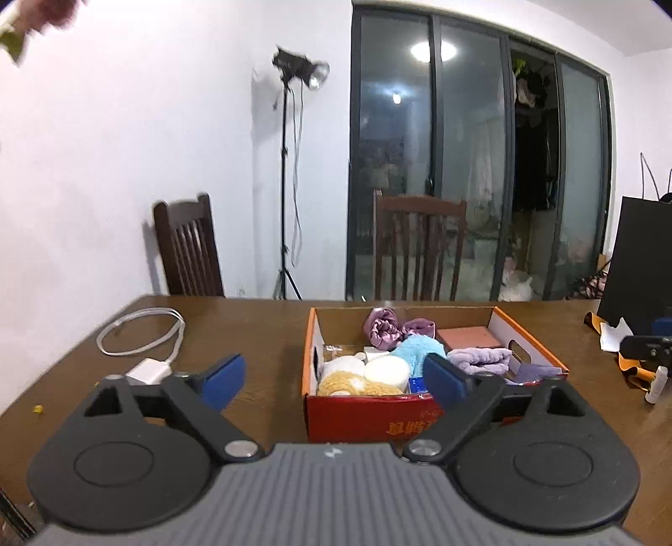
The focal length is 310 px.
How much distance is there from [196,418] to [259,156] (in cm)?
194.5

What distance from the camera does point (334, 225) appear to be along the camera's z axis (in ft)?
6.403

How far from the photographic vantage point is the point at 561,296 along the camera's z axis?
86.41 inches

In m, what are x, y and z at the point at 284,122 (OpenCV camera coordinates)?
(-0.272, -0.867, 1.550)

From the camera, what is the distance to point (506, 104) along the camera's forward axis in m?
1.760

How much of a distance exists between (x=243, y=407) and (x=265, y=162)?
171.9 centimetres

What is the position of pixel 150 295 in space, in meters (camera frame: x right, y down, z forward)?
(-0.477, 0.038, 0.713)

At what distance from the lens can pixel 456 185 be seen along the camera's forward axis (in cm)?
200.5

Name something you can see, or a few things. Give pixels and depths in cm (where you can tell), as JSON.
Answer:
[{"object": "black board", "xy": [639, 261]}, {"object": "pink sponge block", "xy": [468, 336], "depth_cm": 48.5}, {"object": "yellow plush", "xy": [349, 384], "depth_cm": 32.7}, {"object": "white round sponge", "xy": [387, 370], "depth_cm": 38.1}, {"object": "lilac towel", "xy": [479, 359], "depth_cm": 39.1}, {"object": "blue plush", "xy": [418, 349]}]

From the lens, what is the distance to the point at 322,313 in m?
0.502

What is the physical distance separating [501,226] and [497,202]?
178mm

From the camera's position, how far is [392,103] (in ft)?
6.004

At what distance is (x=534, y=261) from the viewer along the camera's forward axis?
2.506 m

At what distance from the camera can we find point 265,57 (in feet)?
5.184

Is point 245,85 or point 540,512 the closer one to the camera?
point 540,512

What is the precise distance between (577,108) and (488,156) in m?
1.072

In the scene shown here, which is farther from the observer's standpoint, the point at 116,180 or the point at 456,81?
the point at 456,81
